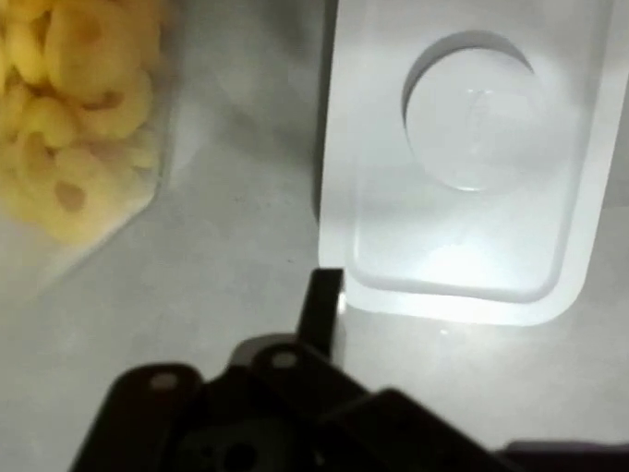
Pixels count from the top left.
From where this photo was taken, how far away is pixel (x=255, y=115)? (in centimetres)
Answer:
28.8 cm
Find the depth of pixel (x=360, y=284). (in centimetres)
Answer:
28.3 cm
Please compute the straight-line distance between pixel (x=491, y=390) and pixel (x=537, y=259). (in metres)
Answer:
0.073 m
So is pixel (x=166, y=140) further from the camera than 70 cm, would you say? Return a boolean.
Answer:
false
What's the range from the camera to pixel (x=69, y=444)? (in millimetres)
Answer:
347 mm
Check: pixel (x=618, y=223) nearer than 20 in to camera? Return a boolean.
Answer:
true
